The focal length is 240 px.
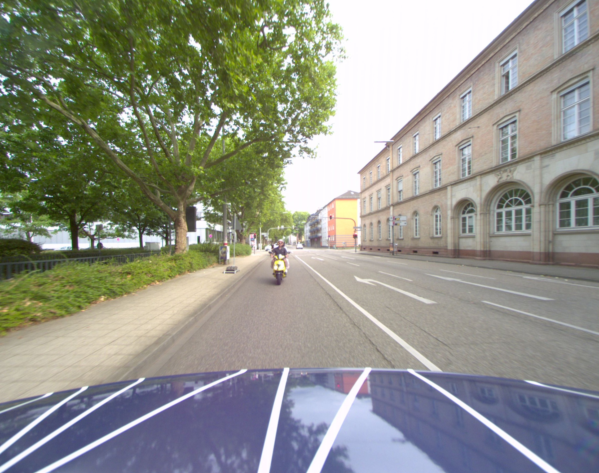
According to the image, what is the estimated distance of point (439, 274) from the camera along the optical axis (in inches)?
451

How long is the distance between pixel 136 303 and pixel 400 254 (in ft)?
86.9

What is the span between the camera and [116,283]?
21.3 ft

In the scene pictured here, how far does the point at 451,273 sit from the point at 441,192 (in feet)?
38.9

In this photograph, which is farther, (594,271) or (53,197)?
(53,197)

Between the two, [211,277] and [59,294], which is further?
[211,277]

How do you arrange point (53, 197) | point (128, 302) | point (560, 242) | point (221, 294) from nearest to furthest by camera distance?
1. point (128, 302)
2. point (221, 294)
3. point (560, 242)
4. point (53, 197)

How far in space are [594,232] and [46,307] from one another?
63.7 ft

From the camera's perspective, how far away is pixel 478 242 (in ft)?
56.3

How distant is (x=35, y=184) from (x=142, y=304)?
54.0 ft

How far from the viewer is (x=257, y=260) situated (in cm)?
2191

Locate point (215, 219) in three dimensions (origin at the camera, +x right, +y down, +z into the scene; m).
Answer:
(-13.41, -2.58, 37.43)

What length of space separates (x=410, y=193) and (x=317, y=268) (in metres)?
16.8

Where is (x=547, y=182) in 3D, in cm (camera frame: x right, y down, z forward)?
(1251, -268, 1310)

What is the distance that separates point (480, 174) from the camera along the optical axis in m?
17.0

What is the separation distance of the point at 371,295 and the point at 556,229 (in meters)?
12.5

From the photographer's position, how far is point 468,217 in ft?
62.0

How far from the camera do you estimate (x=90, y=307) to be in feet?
16.8

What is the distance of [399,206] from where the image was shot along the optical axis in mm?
28614

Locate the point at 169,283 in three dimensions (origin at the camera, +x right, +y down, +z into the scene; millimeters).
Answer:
(-5071, 1835, 9006)

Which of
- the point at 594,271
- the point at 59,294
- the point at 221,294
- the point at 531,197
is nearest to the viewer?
the point at 59,294

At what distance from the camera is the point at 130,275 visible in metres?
7.12

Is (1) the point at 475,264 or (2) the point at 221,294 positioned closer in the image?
(2) the point at 221,294
